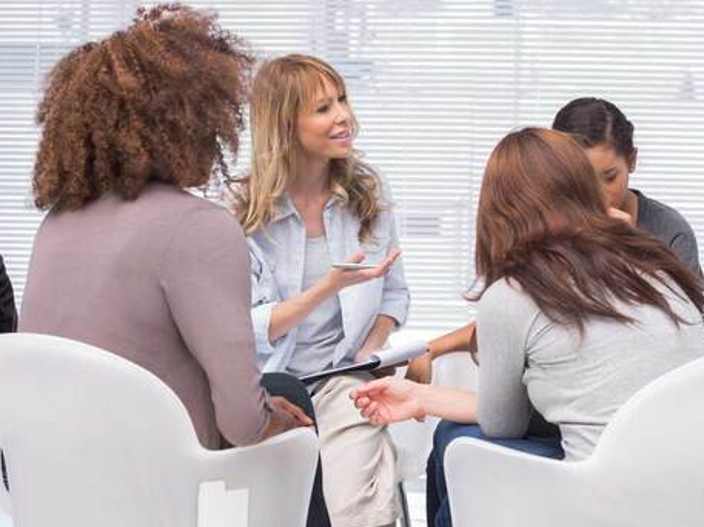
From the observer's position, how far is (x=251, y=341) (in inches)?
130

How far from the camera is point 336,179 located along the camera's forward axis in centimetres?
523

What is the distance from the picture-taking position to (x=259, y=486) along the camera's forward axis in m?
3.41

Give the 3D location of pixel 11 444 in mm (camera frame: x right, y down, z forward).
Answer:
(-492, 262, 3330)

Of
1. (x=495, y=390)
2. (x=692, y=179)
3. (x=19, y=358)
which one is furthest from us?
(x=692, y=179)

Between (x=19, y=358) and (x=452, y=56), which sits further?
(x=452, y=56)

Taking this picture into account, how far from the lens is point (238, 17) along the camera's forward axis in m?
7.80

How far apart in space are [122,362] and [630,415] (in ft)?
2.41

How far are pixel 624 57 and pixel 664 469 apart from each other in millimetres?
4366

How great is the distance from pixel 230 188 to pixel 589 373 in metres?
1.65

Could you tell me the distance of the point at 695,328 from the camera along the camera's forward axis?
371 cm

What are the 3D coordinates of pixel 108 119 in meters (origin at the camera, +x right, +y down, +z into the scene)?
(-0.36, -0.21, 3.42)

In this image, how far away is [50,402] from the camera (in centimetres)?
322

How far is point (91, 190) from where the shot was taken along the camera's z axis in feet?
11.4

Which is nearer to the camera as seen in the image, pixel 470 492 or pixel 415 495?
pixel 470 492

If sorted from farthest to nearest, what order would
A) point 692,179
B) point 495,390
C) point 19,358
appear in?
point 692,179 → point 495,390 → point 19,358

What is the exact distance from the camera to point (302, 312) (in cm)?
475

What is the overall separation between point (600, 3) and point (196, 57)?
4238 mm

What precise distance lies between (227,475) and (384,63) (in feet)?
14.9

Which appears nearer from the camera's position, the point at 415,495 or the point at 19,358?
the point at 19,358

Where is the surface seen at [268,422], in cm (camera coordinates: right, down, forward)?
(-13, 24, 347)

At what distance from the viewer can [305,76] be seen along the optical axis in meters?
5.21

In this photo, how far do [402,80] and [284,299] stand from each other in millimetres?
2832
